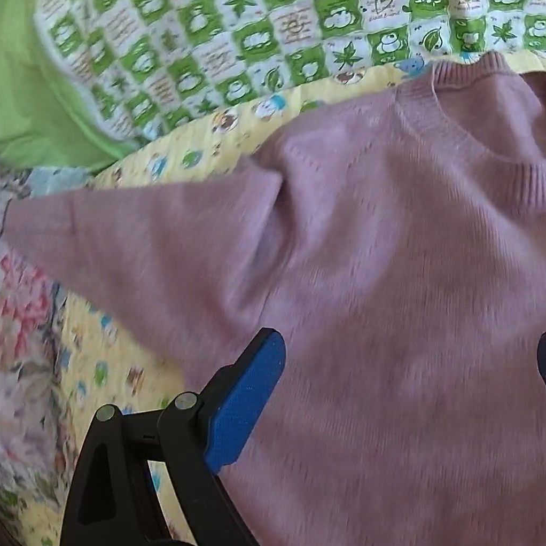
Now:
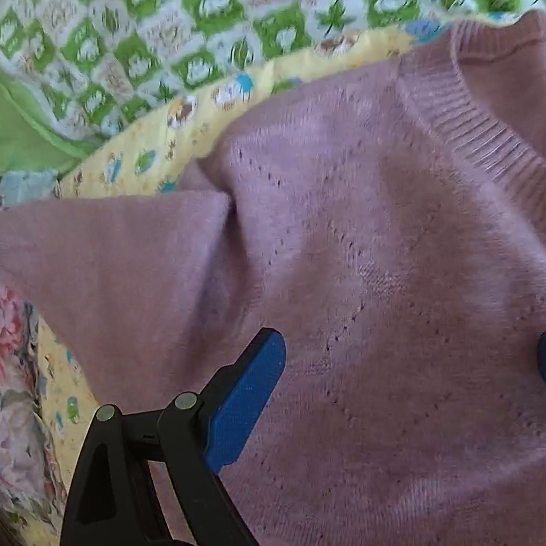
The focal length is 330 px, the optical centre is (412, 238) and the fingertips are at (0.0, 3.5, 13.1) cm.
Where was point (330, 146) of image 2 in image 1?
[352, 145]
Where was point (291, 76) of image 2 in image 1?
[316, 99]
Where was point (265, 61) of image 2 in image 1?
[294, 86]
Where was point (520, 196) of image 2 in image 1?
[476, 174]
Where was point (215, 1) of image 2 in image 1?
[257, 37]
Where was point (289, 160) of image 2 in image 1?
[324, 153]
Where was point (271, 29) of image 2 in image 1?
[299, 62]
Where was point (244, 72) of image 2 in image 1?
[277, 94]
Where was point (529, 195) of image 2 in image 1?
[482, 173]
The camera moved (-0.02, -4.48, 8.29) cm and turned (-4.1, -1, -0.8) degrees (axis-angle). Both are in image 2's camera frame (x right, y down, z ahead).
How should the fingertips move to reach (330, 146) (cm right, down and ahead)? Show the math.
Match in image 1: (352, 145)
Lens distortion: small
With the camera's turn undone = (352, 145) rotated by (4.1, 1, 0.8) degrees = (358, 118)
Shift in x = 358 - 330 = 28 px
Pixels from centre = 358 - 412 = -54 px
Depth = (focal length × move right - pixels from centre × move ahead) / shift = (330 × (-0.02) - (-54) × 8.29) / 28 = (-6.6 - (-447.66)) / 28 = 441.06 / 28 = 15.8 cm
Right of the camera ≈ -4.1 cm
Down from the camera ≈ -4.6 cm
Offset = (right, down, depth) - fingertips = (-4.1, -4.6, 15.8) - (0.0, 3.5, 13.1) = (-4.1, -8.1, 2.7) cm
If I closed now, would that point be between the fingertips? no
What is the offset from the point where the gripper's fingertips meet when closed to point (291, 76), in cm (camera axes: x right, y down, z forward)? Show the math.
Match in image 1: (316, 99)
Lens distortion: too large to triangulate
Estimated depth ≈ 22.8 cm
Right of the camera ≈ -9.7 cm
Down from the camera ≈ -13.0 cm
Offset = (right, down, depth) - fingertips = (-9.7, -13.0, 22.8) - (0.0, 3.5, 13.1) = (-9.7, -16.5, 9.7) cm
If I closed now, would that point be between the fingertips? no
